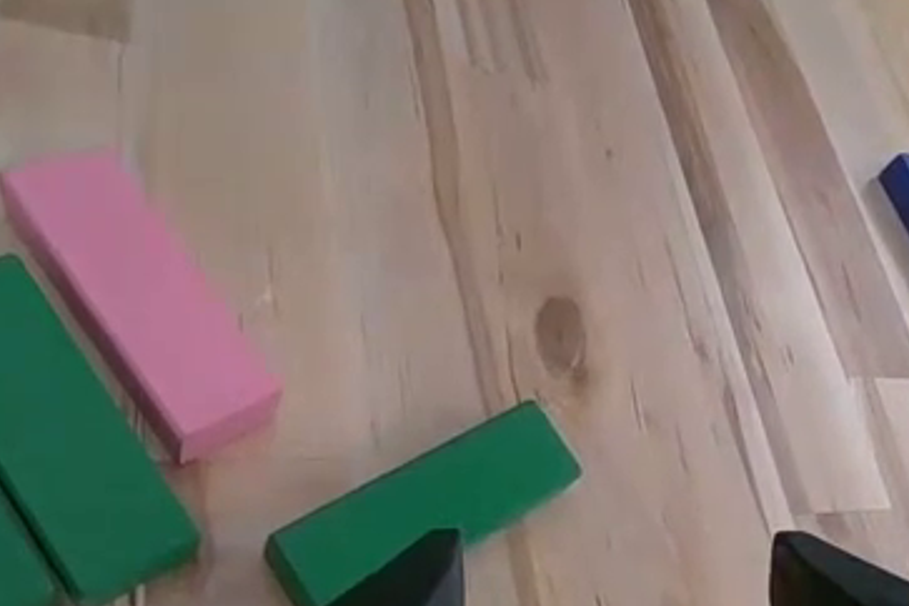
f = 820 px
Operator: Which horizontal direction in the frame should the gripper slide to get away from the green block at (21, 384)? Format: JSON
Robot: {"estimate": "right"}
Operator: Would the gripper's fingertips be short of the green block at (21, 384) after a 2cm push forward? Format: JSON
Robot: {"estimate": true}
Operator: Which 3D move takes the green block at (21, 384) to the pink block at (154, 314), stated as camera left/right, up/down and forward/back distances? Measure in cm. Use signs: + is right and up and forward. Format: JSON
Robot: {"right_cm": 1.8, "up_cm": 1.6, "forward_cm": 1.7}
